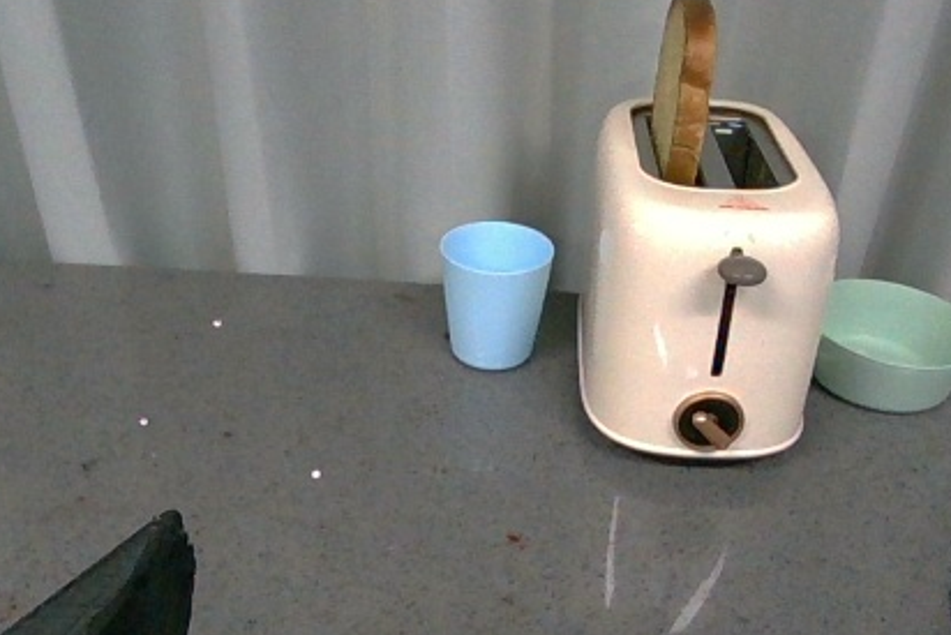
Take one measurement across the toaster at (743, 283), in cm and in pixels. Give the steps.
Actual size ≈ 13.1 cm
Edges: (591, 266), (827, 293)
Size in the image = √((827 - 591)² + (293 - 266)²) = 238 px
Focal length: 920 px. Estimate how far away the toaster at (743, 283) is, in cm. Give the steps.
Distance from the camera = focal length × actual size / size in the image = 920 × 13.1 / 238 = 50.6 cm
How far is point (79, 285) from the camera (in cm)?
73.6
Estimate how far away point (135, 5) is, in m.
0.673
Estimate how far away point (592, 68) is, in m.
0.675
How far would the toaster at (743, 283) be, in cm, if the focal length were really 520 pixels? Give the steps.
Distance from the camera = focal length × actual size / size in the image = 520 × 13.1 / 238 = 28.6 cm
